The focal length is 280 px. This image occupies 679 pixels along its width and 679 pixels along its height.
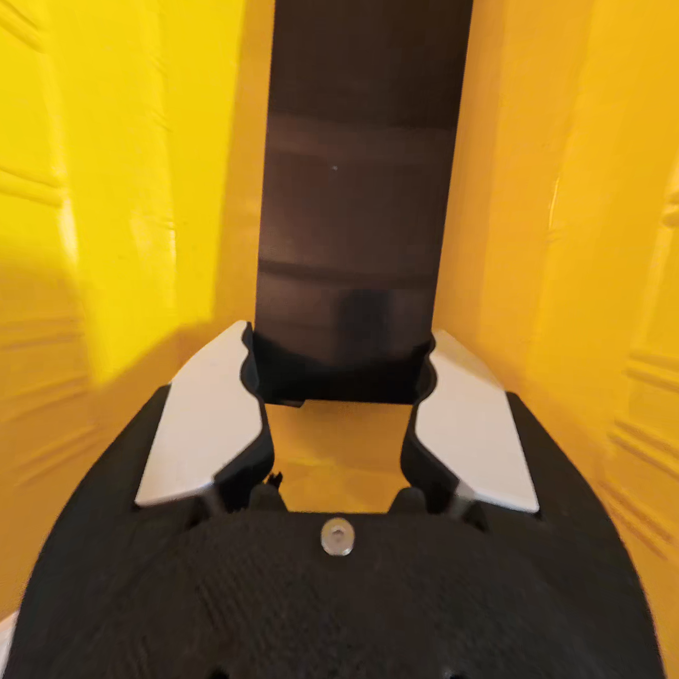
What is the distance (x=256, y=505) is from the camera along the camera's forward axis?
2.28 inches

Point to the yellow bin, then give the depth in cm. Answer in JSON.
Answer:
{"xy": [109, 183], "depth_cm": 11.5}

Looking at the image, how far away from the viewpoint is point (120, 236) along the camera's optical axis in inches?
4.77

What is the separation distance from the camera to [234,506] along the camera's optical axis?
69mm

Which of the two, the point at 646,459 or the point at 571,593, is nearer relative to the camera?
the point at 571,593

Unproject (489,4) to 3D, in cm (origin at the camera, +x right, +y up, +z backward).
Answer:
(6.2, 13.9, -11.8)

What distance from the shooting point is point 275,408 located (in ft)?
0.526

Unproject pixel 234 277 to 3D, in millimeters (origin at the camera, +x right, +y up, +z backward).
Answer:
(-56, 33, -151)

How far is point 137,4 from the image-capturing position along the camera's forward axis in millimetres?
118

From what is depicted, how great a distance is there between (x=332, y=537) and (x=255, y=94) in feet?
0.576

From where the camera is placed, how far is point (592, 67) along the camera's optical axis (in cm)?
11.3

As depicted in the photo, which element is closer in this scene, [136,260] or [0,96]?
[0,96]

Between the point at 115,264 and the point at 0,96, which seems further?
the point at 115,264

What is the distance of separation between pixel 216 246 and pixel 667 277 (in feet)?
0.574

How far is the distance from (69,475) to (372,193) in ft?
0.517

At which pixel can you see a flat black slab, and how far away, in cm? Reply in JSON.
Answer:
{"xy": [352, 183], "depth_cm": 10.4}

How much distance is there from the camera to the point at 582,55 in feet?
0.383

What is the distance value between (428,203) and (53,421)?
157 mm

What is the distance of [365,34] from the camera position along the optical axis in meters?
0.097
